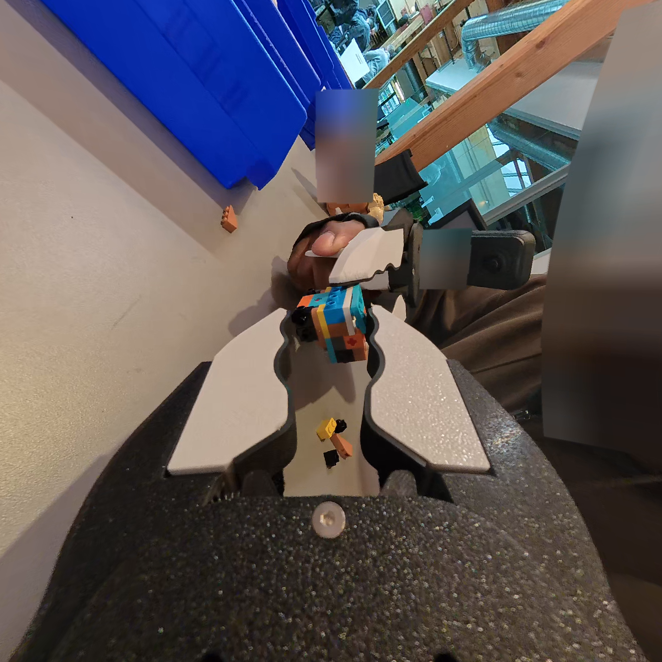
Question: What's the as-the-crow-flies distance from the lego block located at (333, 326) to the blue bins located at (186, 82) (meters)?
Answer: 0.23 m

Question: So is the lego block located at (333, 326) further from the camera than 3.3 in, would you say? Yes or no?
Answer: Yes

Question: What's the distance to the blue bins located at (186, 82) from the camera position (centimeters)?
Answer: 21 cm

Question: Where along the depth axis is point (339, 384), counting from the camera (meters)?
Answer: 0.29 m

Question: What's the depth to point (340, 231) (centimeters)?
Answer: 18 cm

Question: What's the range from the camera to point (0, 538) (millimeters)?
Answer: 88 mm

